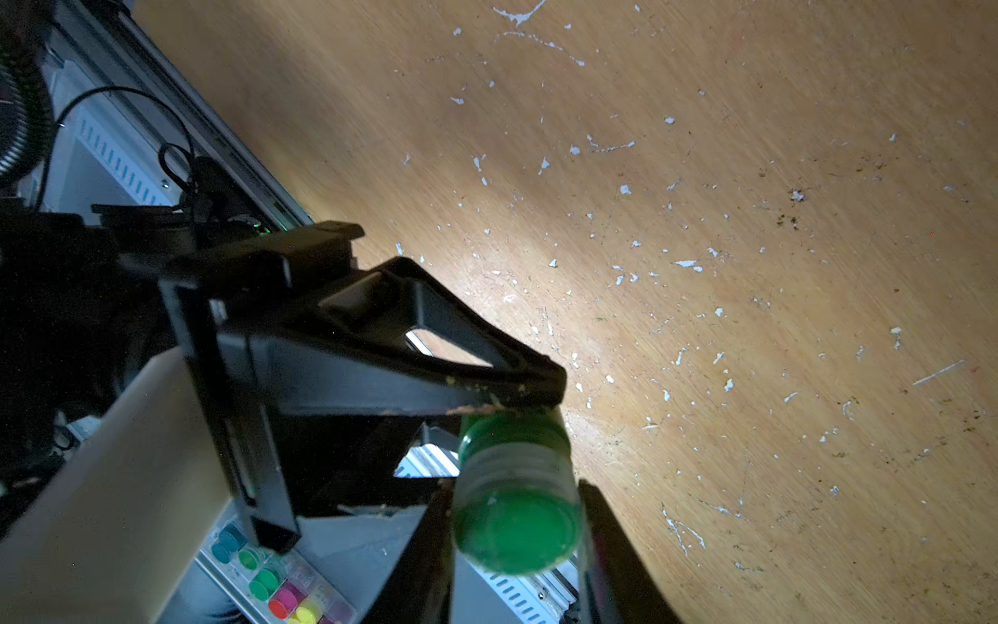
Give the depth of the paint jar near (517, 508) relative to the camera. 0.08 metres.
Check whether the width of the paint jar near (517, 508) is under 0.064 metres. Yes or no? Yes.
